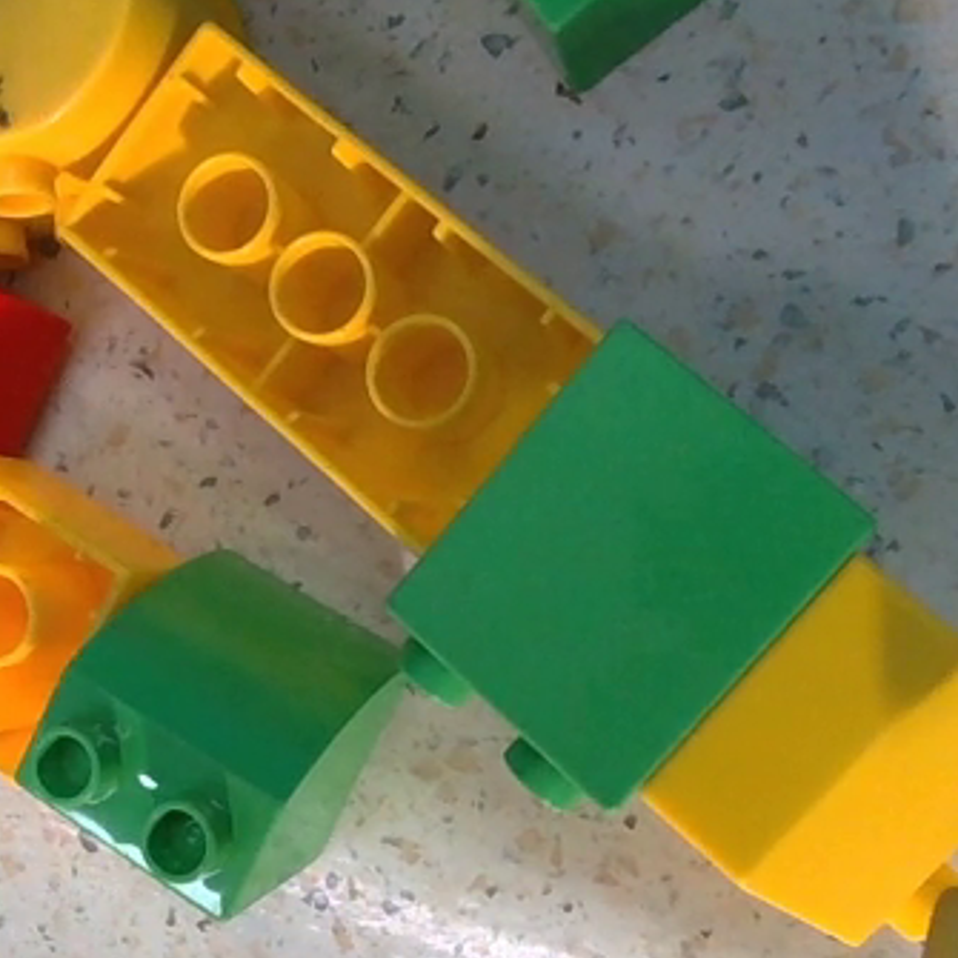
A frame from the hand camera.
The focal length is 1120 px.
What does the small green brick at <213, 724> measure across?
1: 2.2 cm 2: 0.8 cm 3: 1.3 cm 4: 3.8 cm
4
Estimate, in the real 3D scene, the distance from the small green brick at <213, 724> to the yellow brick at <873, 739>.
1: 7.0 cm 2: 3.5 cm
1
